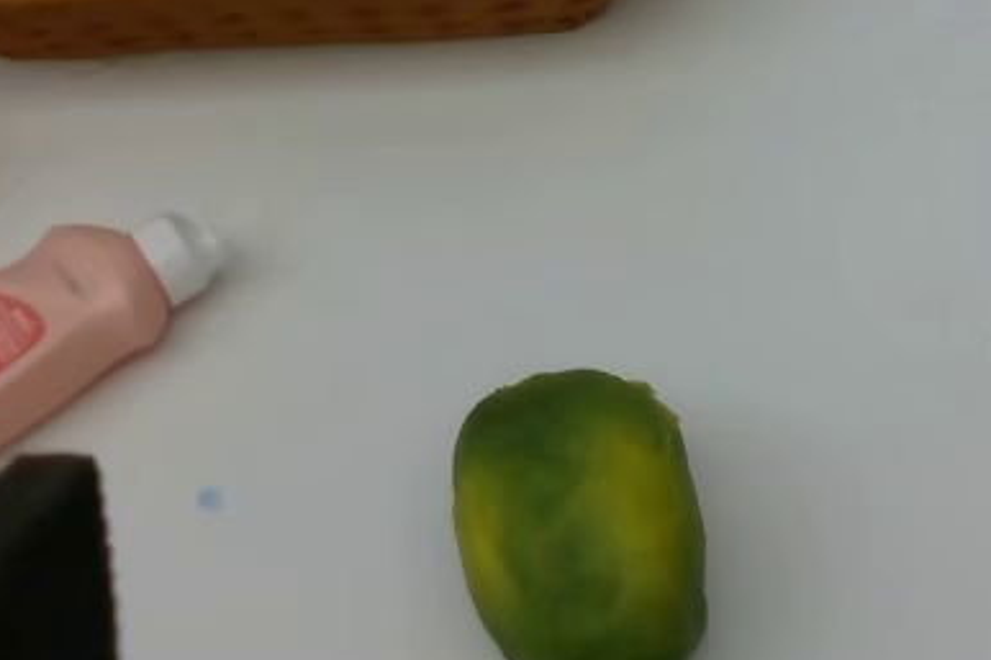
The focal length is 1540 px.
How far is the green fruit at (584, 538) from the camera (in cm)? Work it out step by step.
Physical size ≈ 5.6 cm
Edge pixels: (464, 563), (698, 516)
Apparent size = √((698 - 464)² + (563 - 516)²) = 239 px
Distance from the camera = focal length · physical size / apparent size = 1540 · 5.6 / 239 = 36.1 cm
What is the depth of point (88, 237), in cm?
46.9
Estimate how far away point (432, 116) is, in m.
0.538
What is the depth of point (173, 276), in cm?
46.9
